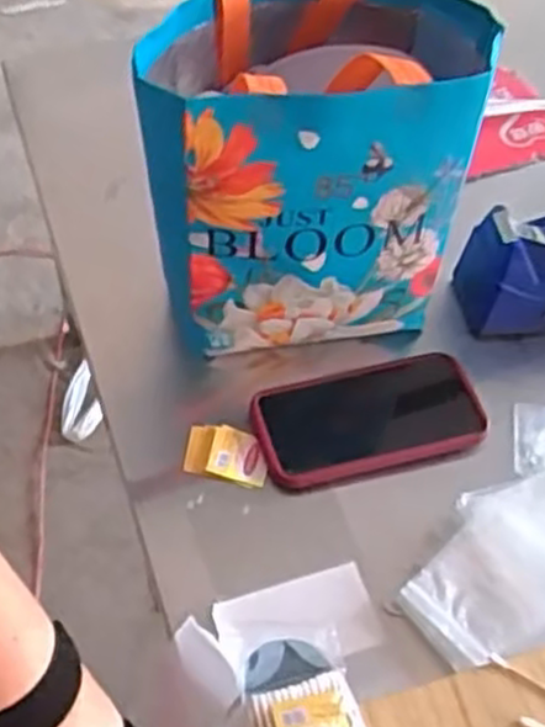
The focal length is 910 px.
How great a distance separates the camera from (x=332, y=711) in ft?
1.70

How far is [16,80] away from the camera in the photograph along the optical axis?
3.174ft

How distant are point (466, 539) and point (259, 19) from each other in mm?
413

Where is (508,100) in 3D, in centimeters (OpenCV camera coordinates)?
(24.1, -27.4, 95.6)

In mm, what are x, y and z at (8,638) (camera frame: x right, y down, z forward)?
(-110, 113, 370)

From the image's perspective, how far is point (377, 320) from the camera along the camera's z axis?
2.429 ft

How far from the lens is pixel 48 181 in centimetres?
88.0

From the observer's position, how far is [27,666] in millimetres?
373

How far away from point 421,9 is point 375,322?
239 millimetres

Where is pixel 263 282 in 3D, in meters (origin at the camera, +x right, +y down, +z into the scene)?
(-0.009, -0.062, 0.682)

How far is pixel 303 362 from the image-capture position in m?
0.77

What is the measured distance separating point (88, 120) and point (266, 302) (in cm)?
36.6

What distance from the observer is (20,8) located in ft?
5.99

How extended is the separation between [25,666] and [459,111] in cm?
43.3

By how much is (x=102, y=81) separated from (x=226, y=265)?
0.41m

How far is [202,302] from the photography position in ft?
2.27

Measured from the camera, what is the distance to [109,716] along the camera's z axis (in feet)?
1.33
